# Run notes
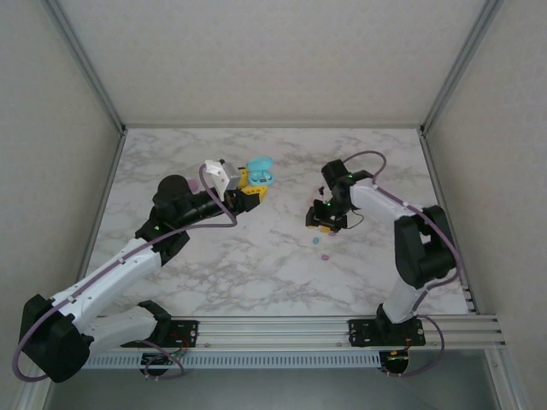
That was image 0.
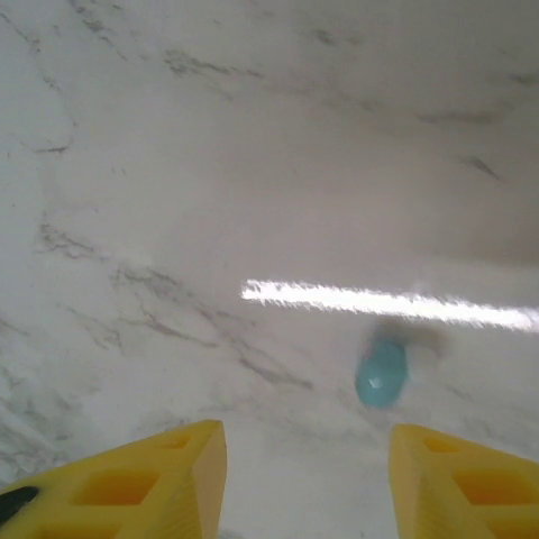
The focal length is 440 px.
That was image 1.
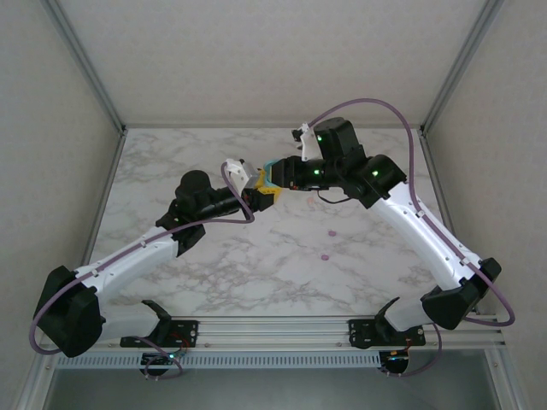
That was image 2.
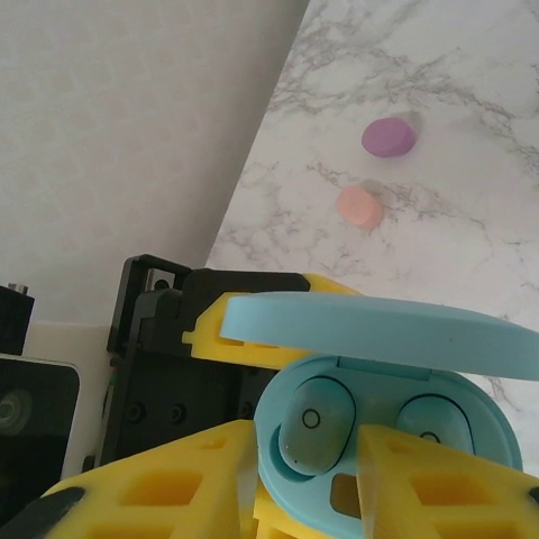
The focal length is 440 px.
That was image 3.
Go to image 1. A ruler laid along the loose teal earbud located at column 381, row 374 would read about 2 centimeters.
